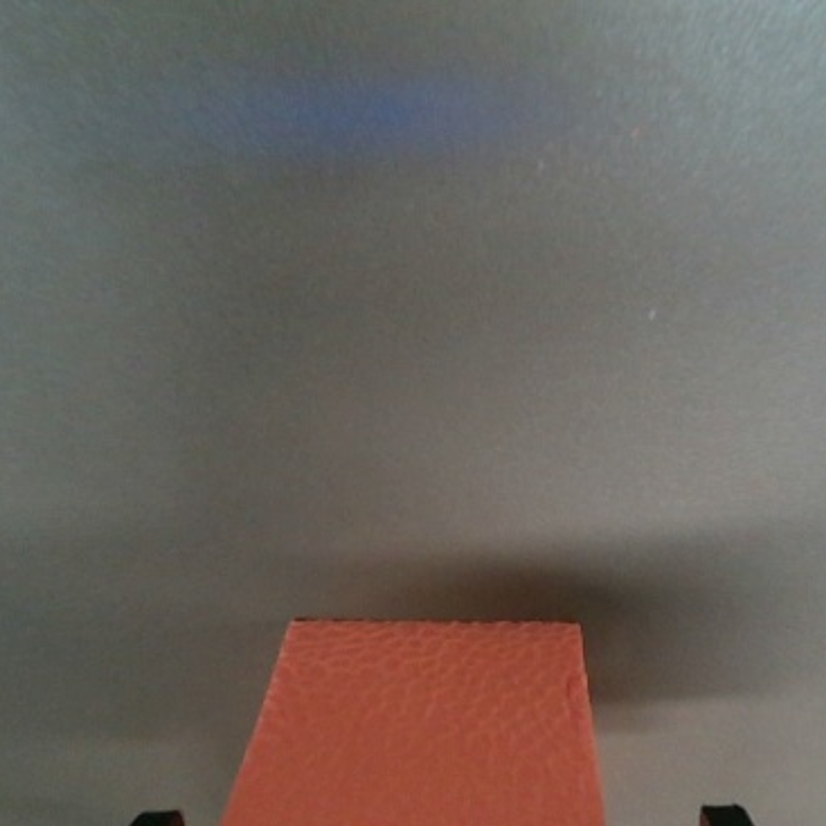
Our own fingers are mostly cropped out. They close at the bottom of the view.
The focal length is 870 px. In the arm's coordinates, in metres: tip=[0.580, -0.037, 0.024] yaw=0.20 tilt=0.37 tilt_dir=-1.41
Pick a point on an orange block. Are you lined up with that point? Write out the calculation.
Orange block: at (410, 802)
Going straight down, the gripper lands at: (445, 824)
Gap right in the picture ≈ -0.003 m
Gap up in the picture ≈ 0.028 m
Picture right, in the arm's axes = (cos(yaw), sin(yaw)) = (cos(0.20), sin(0.20)) = (0.980, 0.199)
Picture up, in the arm's axes = (-sin(yaw), cos(yaw)) = (-0.199, 0.980)
Move = gap right × picture right + gap up × picture up = -0.003 × (0.980, 0.199) + 0.028 × (-0.199, 0.980) = (-0.009, 0.027) m
Goal = tip + move = (0.580, -0.037) + (-0.009, 0.027) = (0.571, -0.010) m
Length of the move = √((-0.009)² + 0.027²) = 0.028 m
Lined up (within 0.02 m)? 0.028 ≥ 0.02, so no
